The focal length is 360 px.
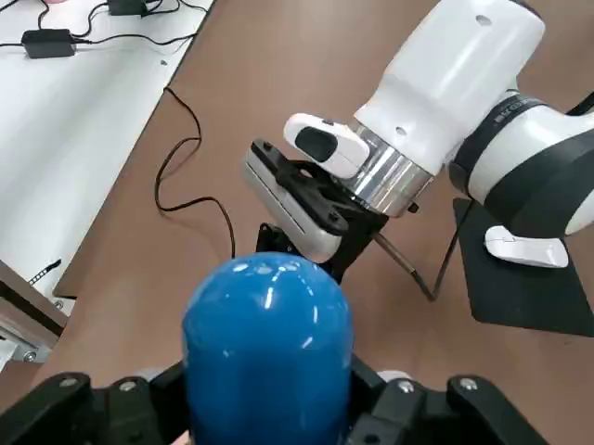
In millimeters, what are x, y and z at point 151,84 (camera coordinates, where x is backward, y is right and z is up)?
(-709, -291, 283)

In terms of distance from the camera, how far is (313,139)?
28.0 cm

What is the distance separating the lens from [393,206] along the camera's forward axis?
29.4 cm

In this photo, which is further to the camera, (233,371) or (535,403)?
(535,403)

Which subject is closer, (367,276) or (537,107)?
(537,107)

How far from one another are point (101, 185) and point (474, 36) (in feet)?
1.715

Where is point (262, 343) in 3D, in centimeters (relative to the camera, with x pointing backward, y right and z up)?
(-10.5, -1.1, -3.4)

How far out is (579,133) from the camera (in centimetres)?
26.0

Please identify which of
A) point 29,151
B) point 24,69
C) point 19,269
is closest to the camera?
point 19,269

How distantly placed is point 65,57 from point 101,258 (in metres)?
0.538

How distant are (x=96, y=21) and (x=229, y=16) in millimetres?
314

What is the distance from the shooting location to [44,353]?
385 millimetres

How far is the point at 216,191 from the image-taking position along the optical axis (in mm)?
549

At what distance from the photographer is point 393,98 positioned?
0.887 feet

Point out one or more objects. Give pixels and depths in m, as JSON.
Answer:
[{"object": "lampshade", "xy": [267, 324], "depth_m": 0.107}]

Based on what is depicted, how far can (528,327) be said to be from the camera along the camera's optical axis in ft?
1.475

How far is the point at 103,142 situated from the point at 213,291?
599mm

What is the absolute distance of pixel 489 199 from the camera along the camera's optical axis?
29.9 centimetres
